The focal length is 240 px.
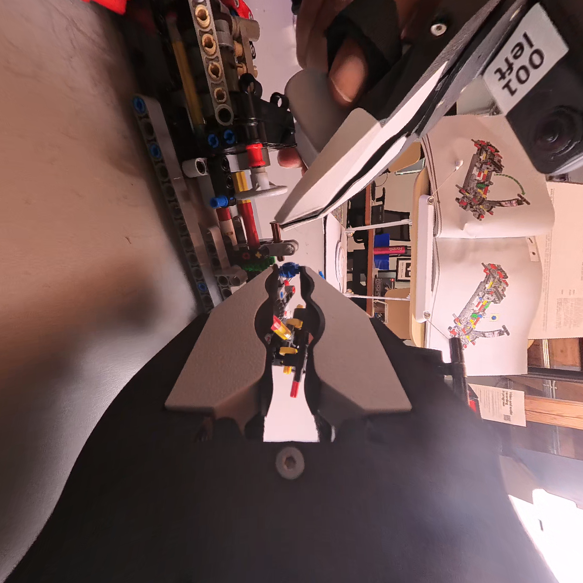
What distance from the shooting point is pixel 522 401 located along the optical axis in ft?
6.447

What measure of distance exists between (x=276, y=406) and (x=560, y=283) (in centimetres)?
56.1

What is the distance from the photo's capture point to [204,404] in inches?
2.52

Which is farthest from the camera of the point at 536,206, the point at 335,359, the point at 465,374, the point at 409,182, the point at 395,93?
the point at 409,182

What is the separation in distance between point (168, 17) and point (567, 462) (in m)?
0.655

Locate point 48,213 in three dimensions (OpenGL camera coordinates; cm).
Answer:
(-7.7, 2.5, -7.7)

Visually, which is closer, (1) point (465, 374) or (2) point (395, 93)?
(2) point (395, 93)

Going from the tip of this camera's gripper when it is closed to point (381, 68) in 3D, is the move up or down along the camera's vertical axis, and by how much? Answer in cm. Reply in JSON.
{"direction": "up", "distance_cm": 8.8}

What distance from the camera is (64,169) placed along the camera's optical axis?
3.19 inches

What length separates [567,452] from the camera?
8.498ft

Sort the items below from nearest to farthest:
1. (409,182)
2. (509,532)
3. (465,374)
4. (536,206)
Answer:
1. (509,532)
2. (465,374)
3. (536,206)
4. (409,182)

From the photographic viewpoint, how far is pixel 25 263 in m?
0.073

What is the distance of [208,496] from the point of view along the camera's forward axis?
45 mm

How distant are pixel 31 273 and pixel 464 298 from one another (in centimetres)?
50.4

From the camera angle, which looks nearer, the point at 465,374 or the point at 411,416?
the point at 411,416

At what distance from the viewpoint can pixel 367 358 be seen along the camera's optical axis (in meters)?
0.077

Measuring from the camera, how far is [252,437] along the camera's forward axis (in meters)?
0.187

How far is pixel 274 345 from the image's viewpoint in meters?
0.158

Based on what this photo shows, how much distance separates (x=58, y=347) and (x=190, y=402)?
5.3 cm

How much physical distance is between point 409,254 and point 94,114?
8.730 feet

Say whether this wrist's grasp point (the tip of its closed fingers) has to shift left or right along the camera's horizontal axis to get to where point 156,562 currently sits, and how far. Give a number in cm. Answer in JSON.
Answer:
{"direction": "left", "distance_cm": 2.1}

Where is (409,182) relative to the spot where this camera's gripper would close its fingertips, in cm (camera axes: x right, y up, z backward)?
(161.5, 148.8, -320.4)

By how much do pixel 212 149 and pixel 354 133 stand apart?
0.064 meters

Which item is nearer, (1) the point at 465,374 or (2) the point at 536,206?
(1) the point at 465,374

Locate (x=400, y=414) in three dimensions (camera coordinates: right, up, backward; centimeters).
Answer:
(2.8, -3.1, -6.2)

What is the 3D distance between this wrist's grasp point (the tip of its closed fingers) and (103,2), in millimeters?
126

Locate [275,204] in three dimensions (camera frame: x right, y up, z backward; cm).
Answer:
(-1.5, 8.2, -23.3)
